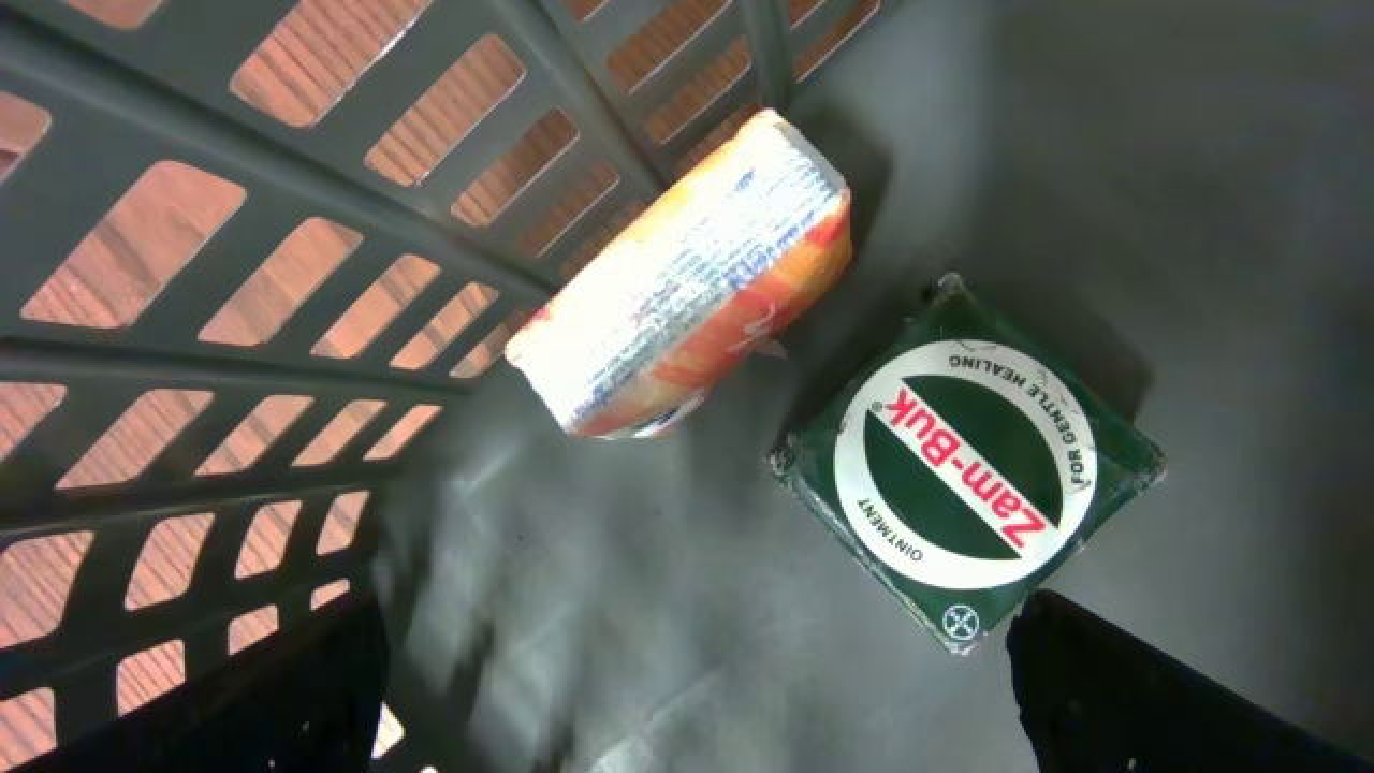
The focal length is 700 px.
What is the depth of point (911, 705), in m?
0.180
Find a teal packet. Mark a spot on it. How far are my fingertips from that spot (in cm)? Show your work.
Where the fingertips would meet: pixel (685, 634), depth ≈ 9.5 cm
Teal packet: pixel (967, 462), depth ≈ 15.5 cm
Ahead = object depth − fingertip depth = 15.5 − 9.5 = 6.0 cm
Right of the fingertips ≈ 6.2 cm
Down from the fingertips ≈ -1.7 cm
Distance = √(ahead² + right² + down²) = √(6.0² + 6.2² + (-1.7)²) = 8.8 cm
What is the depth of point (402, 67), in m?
0.089
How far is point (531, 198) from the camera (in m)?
0.133
